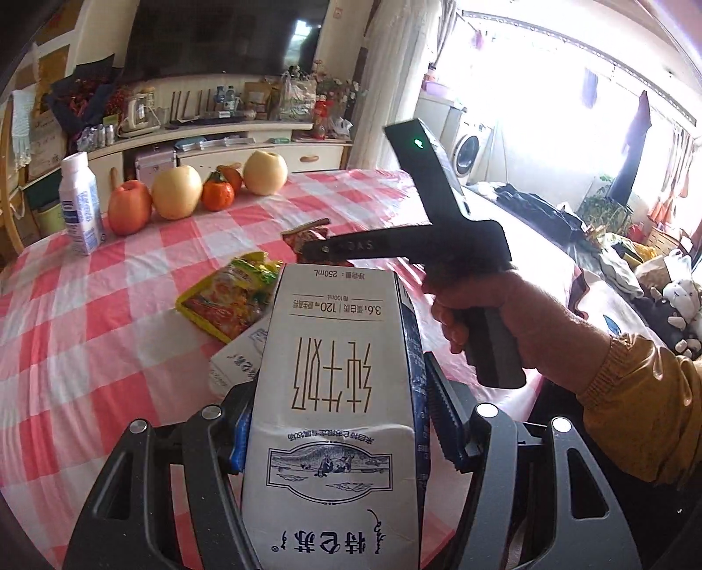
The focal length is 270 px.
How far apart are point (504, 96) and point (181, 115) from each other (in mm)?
3344

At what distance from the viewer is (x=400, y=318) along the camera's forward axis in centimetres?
10.7

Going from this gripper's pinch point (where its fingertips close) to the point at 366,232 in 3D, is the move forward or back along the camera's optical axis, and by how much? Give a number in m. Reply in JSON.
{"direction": "forward", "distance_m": 0.043}

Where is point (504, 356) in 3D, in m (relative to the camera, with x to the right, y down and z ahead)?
(0.113, 0.049, 0.174)

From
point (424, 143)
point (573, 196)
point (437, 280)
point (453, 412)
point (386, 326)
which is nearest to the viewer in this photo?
point (453, 412)

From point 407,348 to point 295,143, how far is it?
5.472ft

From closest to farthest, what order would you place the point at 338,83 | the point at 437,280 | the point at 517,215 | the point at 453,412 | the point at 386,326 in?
the point at 453,412 < the point at 386,326 < the point at 437,280 < the point at 517,215 < the point at 338,83

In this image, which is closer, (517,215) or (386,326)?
(386,326)

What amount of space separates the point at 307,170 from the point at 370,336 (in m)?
1.75

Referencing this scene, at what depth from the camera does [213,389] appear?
0.15 m

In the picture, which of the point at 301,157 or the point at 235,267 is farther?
the point at 301,157

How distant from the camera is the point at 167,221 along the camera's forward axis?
321 millimetres

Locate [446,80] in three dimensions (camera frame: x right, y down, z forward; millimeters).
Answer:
(909, -2038, 1916)

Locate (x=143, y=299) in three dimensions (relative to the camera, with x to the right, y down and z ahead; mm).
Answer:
(-207, 9, 208)

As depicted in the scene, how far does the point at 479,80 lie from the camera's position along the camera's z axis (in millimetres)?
1936

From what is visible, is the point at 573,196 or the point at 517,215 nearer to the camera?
the point at 517,215

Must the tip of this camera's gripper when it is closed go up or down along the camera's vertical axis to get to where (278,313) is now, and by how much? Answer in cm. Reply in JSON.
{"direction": "up", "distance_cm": 2.6}

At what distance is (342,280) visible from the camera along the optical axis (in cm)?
12.0

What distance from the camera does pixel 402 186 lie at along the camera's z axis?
2.118 ft

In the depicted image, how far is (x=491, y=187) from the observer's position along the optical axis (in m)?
1.26

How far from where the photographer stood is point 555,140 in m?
2.15

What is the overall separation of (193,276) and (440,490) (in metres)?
0.30

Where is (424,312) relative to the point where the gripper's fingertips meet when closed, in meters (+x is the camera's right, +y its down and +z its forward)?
(0.079, -0.011, 0.155)

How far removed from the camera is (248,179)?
40.6 cm

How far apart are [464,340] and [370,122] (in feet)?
6.08

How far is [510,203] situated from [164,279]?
4.171ft

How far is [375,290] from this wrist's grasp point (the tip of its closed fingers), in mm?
39
